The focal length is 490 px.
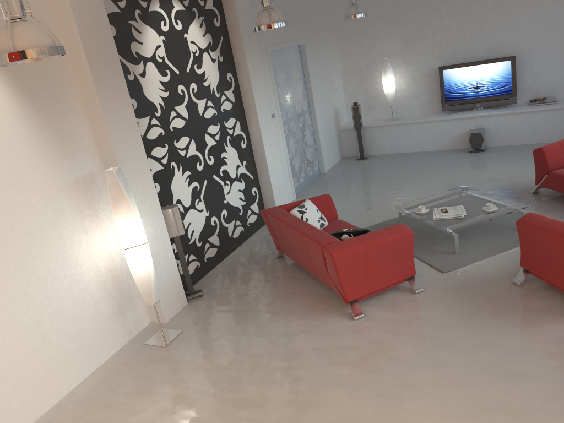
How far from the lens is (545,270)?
14.3ft

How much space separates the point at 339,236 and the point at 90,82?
272cm

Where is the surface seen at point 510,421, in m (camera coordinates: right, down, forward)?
(1.48, 1.36, 3.16)

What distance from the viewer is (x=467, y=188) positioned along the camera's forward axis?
21.4 ft

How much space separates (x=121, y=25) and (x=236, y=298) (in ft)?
10.2

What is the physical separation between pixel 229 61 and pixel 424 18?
480 cm

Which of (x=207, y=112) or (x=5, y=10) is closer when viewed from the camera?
(x=5, y=10)

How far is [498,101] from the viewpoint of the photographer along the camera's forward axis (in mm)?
9273

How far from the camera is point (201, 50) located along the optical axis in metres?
6.15

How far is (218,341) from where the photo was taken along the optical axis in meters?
4.67

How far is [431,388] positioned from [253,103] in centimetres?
464

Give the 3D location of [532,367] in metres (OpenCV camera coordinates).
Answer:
(1.84, 1.14, 3.59)

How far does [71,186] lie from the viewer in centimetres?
440

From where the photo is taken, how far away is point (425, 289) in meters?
4.88

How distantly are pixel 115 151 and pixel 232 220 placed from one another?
2399 mm

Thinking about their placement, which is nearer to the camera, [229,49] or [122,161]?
[122,161]

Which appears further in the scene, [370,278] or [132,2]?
[132,2]

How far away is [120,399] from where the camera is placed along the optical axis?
412 cm

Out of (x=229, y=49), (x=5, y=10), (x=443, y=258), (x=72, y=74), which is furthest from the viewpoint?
(x=229, y=49)

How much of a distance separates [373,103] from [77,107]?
7336mm

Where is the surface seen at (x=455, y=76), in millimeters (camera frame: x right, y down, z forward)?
(3348, -2613, 9441)

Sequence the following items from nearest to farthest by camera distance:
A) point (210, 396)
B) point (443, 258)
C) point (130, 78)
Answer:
point (210, 396)
point (130, 78)
point (443, 258)

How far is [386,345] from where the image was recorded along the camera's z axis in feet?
13.6
